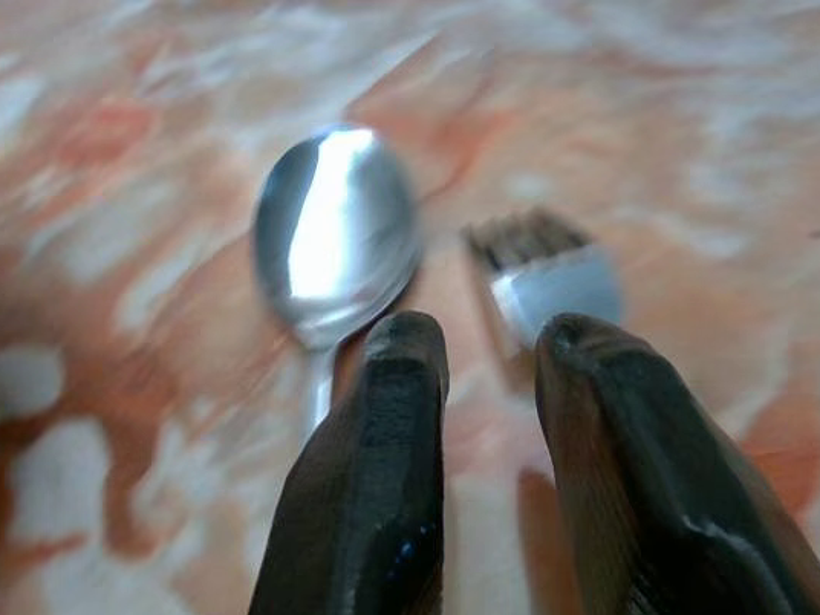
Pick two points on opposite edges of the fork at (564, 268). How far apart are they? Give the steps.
Real span ≈ 2.7 cm
Endpoints: (486, 294), (607, 255)
Apparent span = sqrt((607 - 486)^2 + (294 - 255)^2) = 127 px
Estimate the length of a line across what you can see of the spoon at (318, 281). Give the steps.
Real span ≈ 3.6 cm
Endpoints: (264, 298), (419, 250)
Apparent span = sqrt((419 - 264)^2 + (298 - 250)^2) = 162 px
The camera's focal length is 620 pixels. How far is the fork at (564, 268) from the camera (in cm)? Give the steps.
Distance = focal length * real span / apparent span = 620 * 2.7 / 127 = 13.2 cm
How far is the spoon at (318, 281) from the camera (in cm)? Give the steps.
Distance = focal length * real span / apparent span = 620 * 3.6 / 162 = 13.8 cm
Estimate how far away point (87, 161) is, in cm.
20.0
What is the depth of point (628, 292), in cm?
13.8
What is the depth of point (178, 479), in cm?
12.4
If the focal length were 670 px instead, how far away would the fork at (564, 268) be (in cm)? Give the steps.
Distance = focal length * real span / apparent span = 670 * 2.7 / 127 = 14.2 cm
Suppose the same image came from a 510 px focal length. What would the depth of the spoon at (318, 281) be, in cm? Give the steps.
Distance = focal length * real span / apparent span = 510 * 3.6 / 162 = 11.3 cm
